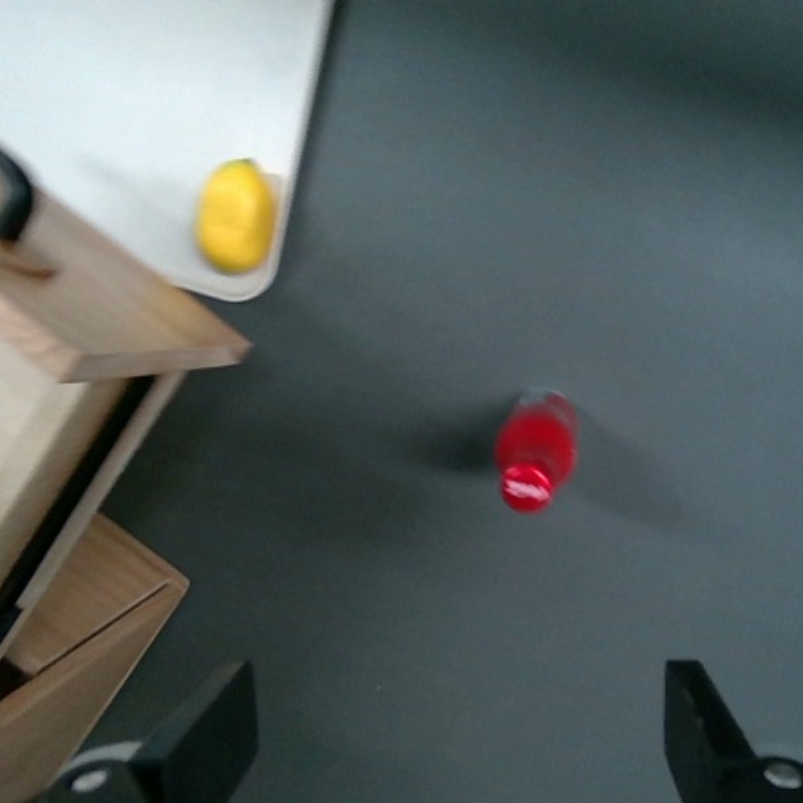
<question>Tell me the horizontal and vertical moves to align the end effector with the yellow lemon at (237, 203). I need it in meters. Round it. Just the number. Count right and down as positive.</question>
<answer>-0.18, -0.17</answer>
<question>On which side, left or right, of the fingers is the handle at (8, 221)?</question>
<answer>left</answer>
<question>how far is the handle at (8, 221) off the gripper line vertically in the hand cam
I need it in meters. Round it. Just the number. Positive means down.</question>
<answer>-0.13</answer>
<question>Would the gripper still be short of the yellow lemon at (237, 203) after advancing 0.8 metres in the direction it points? Write 1 for yes and 0 for no.</question>
<answer>0</answer>
<question>Along the gripper's pointing direction, would the handle at (8, 221) lie beyond a 0.2 metres advance? Write 1 for yes and 0 for no.</question>
<answer>0</answer>
